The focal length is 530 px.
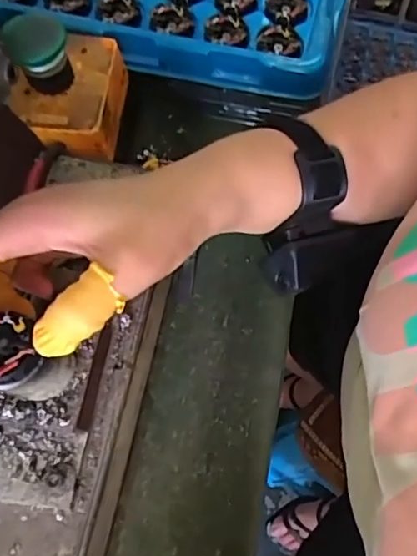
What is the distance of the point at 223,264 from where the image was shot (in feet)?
1.259

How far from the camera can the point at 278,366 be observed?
1.158ft

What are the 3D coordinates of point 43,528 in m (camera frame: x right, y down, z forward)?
(-0.084, 0.134, 0.287)

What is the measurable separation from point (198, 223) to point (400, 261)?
110 millimetres

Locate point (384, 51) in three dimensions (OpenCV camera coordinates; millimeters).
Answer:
(274, -342, 796)

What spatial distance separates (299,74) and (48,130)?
170 mm

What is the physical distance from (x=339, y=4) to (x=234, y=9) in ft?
0.270

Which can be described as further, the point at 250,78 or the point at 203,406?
the point at 250,78

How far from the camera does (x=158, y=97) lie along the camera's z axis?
1.396 feet

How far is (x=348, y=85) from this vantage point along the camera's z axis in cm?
78.2

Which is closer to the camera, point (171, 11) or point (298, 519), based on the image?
point (171, 11)

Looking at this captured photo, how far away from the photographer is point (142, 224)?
24.7 centimetres

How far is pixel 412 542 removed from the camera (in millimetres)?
236

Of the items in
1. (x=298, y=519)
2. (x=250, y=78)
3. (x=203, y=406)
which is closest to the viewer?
(x=203, y=406)

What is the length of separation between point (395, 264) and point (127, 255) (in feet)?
0.467

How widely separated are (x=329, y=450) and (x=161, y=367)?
326mm

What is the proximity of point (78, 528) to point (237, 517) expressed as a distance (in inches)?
3.72

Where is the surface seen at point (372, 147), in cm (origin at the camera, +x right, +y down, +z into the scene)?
(10.4, -8.0, 32.3)

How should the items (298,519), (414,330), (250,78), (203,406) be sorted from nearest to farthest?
(414,330) < (203,406) < (250,78) < (298,519)

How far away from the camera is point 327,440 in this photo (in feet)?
1.978

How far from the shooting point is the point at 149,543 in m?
0.322

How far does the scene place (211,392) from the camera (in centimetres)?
35.3
